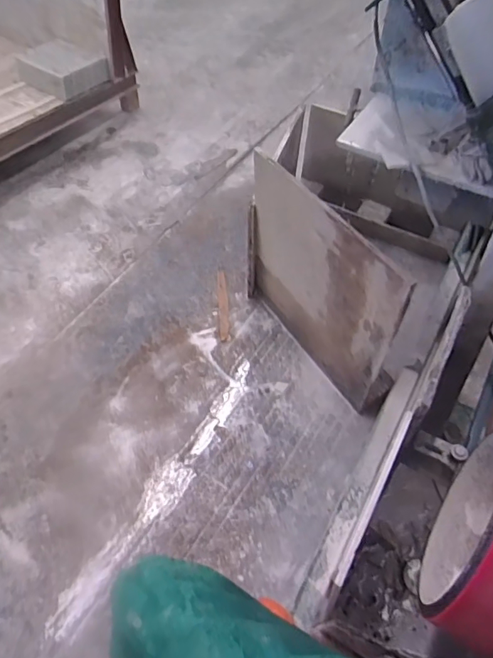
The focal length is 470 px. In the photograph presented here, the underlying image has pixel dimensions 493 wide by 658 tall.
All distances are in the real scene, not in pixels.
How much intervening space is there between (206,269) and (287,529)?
3.075 ft

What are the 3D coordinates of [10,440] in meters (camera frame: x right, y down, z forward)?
(-0.688, 0.324, 1.356)

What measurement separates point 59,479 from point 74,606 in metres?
0.318

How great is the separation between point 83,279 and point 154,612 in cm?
127.9

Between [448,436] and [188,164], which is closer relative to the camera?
[448,436]

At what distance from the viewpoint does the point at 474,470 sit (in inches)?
29.81

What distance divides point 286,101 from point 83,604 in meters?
2.254

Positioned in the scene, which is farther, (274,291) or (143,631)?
(274,291)

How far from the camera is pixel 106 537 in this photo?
118.0 cm

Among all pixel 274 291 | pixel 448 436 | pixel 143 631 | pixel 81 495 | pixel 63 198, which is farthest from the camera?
pixel 63 198

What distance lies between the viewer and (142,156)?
81.65 inches

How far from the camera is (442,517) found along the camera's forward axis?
30.28 inches

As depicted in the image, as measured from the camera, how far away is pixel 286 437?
1.369 metres

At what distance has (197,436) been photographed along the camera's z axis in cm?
136.0

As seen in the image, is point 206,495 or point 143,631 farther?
point 206,495

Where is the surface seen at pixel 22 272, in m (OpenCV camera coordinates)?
(-0.809, -0.204, 1.672)

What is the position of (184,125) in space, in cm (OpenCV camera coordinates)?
(-30.0, -97.4, 221.9)

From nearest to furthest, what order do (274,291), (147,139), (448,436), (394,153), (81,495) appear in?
(394,153)
(81,495)
(448,436)
(274,291)
(147,139)

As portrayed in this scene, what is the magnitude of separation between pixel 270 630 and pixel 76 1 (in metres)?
2.199

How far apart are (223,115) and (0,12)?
1094 mm

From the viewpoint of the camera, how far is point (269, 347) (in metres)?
1.540

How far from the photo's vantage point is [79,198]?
1906mm

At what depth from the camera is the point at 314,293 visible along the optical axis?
128.4 centimetres
